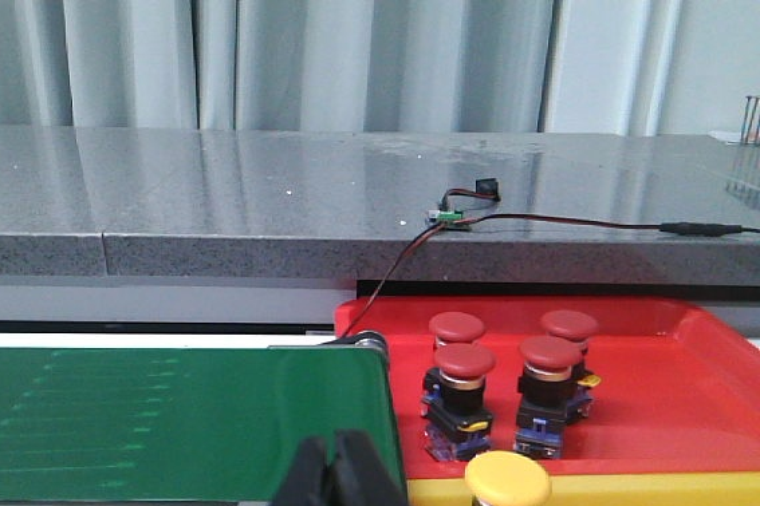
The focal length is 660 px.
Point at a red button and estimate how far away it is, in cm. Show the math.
Position in the image: (457, 360)
Edges: (436, 362), (495, 362)
Apparent size = 495 - 436 = 59 px
Actual size ≈ 3.5 cm
Depth = focal length * actual size / apparent size = 660 * 3.5 / 59 = 39.2 cm
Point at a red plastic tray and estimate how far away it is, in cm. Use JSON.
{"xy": [677, 394], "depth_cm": 51.0}
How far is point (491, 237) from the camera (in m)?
0.573
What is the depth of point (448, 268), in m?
0.575
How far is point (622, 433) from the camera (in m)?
0.461
